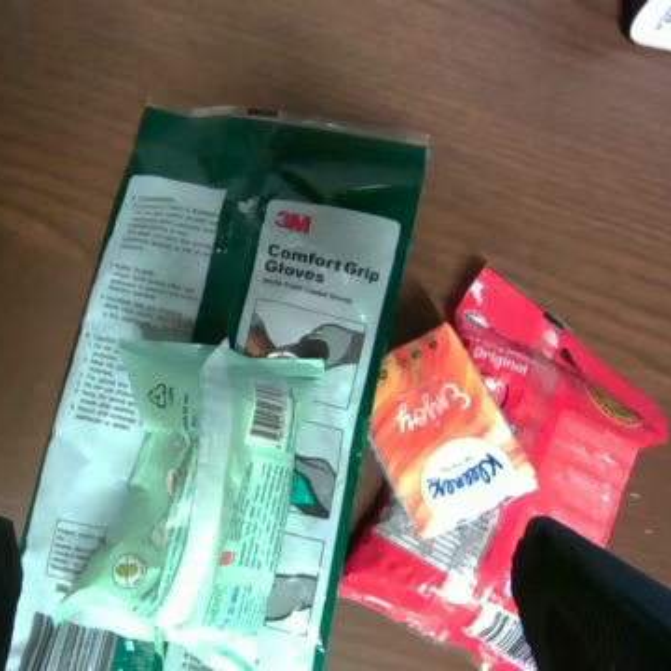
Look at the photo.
Question: Want the light green packet near <176, 578> farther from the image centre? Push it from which side, left or right?
Answer: right

Question: Compared with the spot now at the image centre, does the light green packet near <176, 578> slip out of the picture later or earlier when the camera turns right?
Answer: earlier

